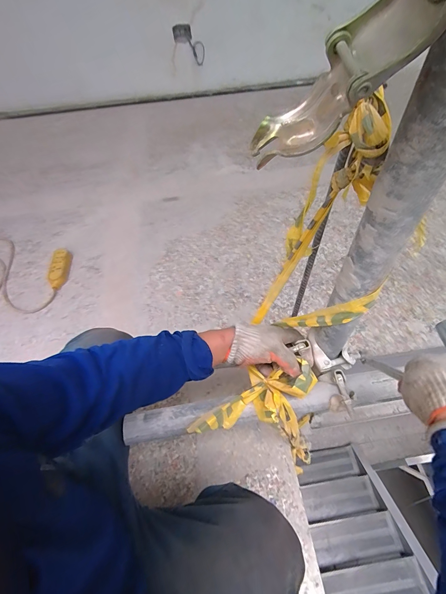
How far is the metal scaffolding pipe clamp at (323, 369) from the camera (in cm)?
49.3
